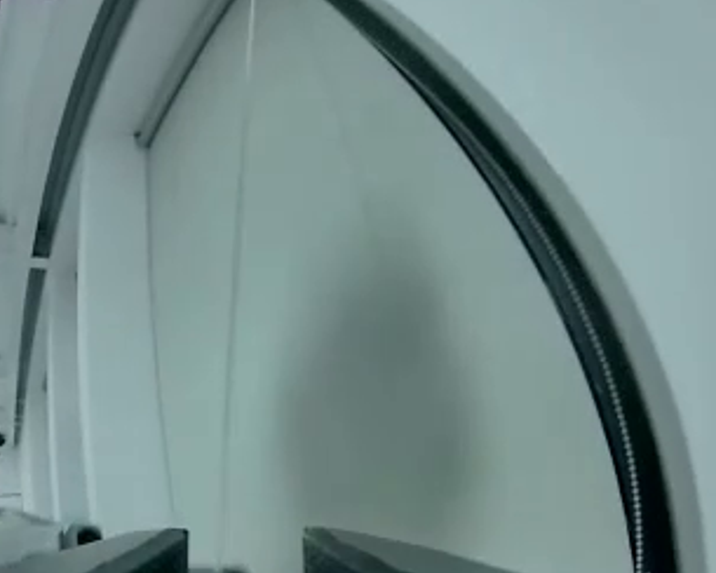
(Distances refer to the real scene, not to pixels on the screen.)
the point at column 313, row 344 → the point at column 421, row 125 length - 26.5 centimetres
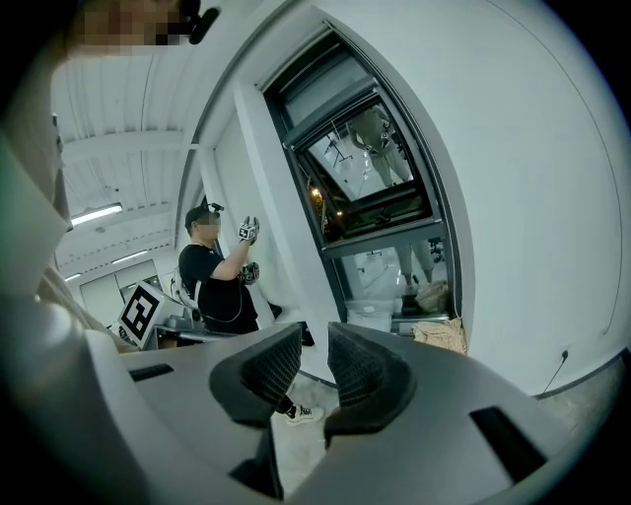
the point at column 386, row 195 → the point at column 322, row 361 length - 148.1 centimetres
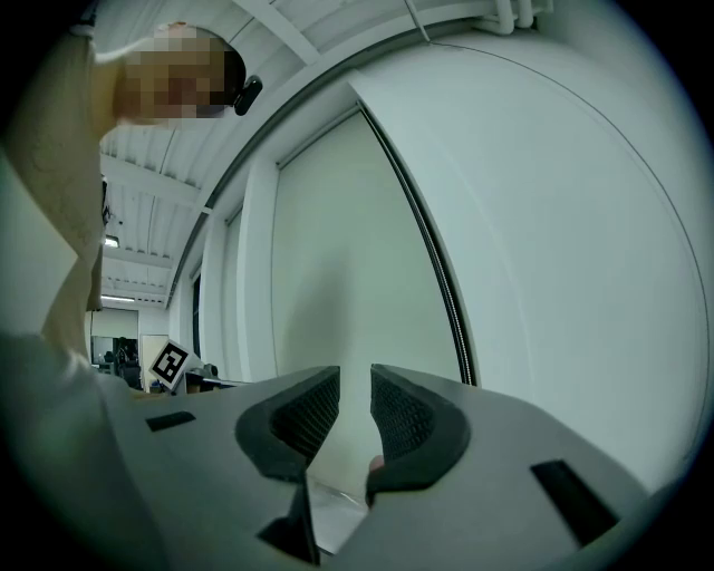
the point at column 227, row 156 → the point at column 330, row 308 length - 157.0 centimetres
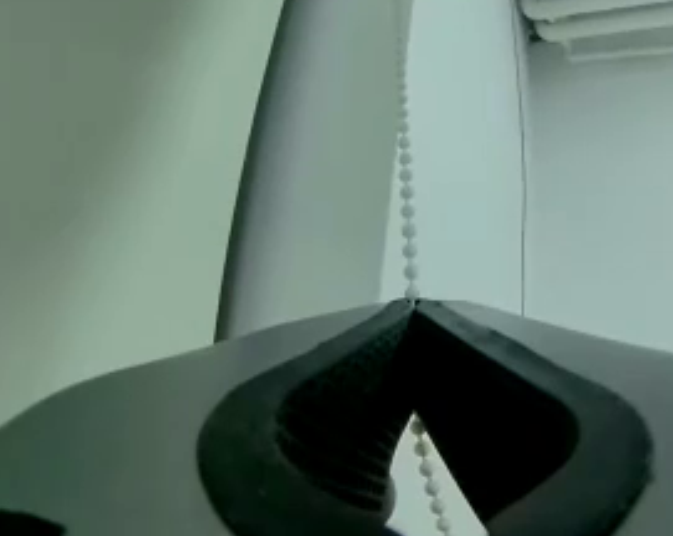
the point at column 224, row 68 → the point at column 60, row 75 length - 13.8 centimetres
